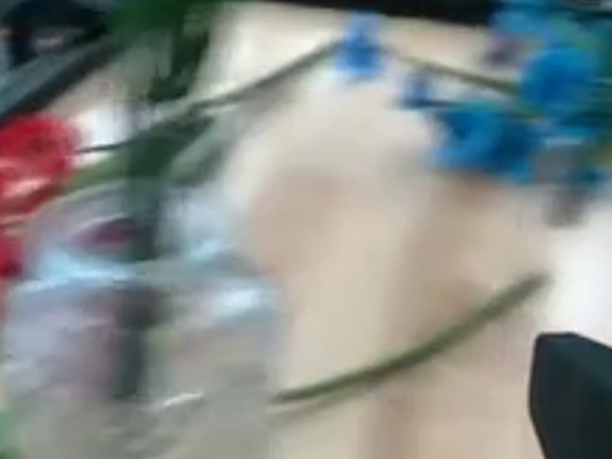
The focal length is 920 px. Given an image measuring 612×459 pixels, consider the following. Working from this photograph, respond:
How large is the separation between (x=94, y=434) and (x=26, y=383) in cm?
1.5

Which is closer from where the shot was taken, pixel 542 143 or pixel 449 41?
pixel 542 143

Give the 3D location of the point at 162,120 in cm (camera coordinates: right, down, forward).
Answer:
(-2.2, -1.7, 14.1)

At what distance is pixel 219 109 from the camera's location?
0.495 meters

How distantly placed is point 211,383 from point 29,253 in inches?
1.53

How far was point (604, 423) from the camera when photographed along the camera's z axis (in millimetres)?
98

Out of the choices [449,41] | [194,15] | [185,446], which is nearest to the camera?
[194,15]

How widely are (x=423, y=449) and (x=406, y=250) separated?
113 millimetres

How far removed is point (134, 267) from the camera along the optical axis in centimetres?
15.0

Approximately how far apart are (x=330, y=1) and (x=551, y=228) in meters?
0.295

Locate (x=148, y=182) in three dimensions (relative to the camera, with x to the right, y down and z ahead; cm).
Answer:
(-2.6, -0.8, 14.8)

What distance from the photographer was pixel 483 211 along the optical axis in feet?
1.401

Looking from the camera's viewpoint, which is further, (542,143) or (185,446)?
(542,143)

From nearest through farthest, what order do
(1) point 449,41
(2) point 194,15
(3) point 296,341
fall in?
(2) point 194,15 → (3) point 296,341 → (1) point 449,41

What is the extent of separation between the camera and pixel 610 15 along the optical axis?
59.5cm

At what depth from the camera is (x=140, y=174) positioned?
0.147 meters

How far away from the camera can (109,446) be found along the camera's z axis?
156 mm

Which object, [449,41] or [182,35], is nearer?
[182,35]

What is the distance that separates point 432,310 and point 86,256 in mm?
230

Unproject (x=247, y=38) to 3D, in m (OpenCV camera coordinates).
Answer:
(-0.039, -0.123, 0.591)

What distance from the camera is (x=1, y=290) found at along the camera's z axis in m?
0.330

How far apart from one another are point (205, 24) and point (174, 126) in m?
0.017

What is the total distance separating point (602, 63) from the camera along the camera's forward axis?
46.2 centimetres
